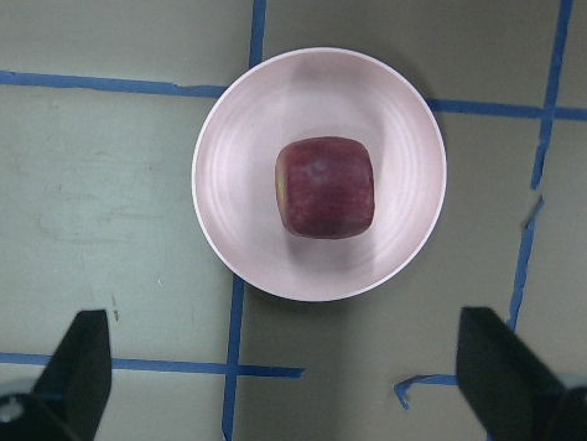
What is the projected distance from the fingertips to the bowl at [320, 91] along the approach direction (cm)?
30.9 centimeters.

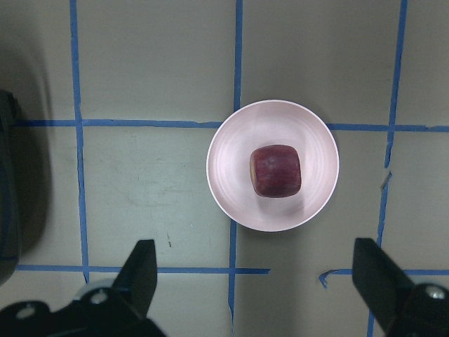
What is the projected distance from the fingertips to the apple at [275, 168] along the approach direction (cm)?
27.2 centimeters.

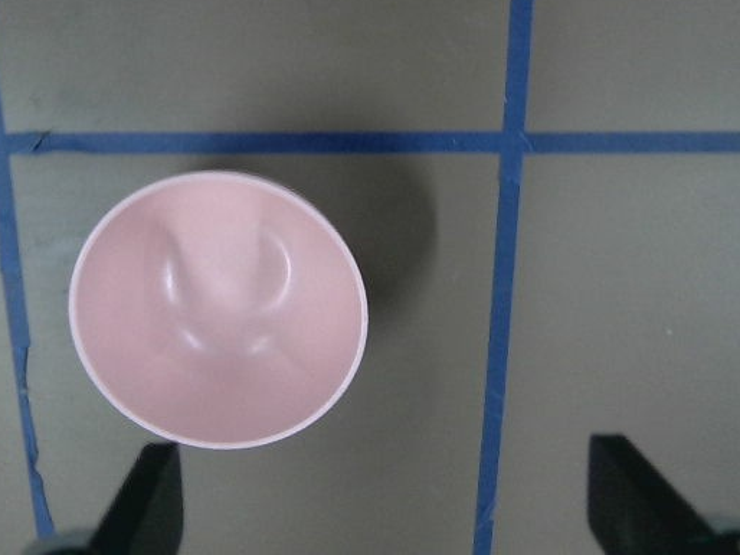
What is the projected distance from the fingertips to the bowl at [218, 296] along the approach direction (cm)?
16.0 centimeters.

